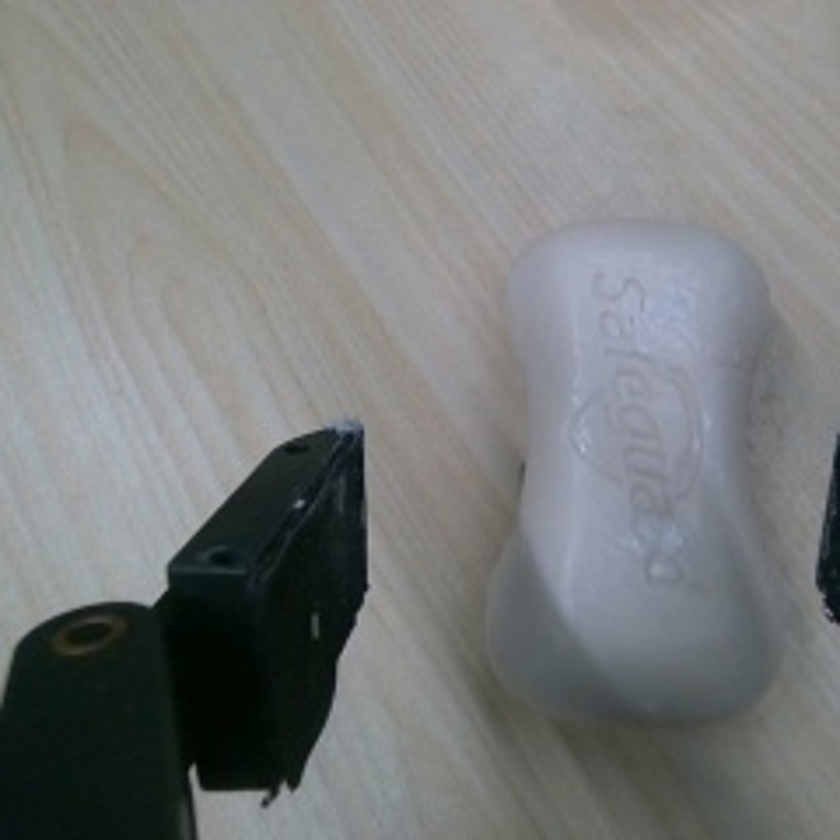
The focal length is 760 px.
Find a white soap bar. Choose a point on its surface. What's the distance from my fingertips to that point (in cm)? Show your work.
Where the fingertips would meet: pixel (579, 478), depth ≈ 11.2 cm
White soap bar: pixel (628, 621), depth ≈ 12.0 cm
Forward = object depth - fingertip depth = 12.0 - 11.2 = 0.8 cm
Right of the fingertips ≈ 0.8 cm
Down from the fingertips ≈ 2.3 cm
Total distance = √(forward² + right² + down²) = √(0.8² + 0.8² + 2.3²) = 2.6 cm
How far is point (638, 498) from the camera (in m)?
0.124
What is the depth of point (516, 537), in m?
0.132
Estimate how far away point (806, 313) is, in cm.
16.6
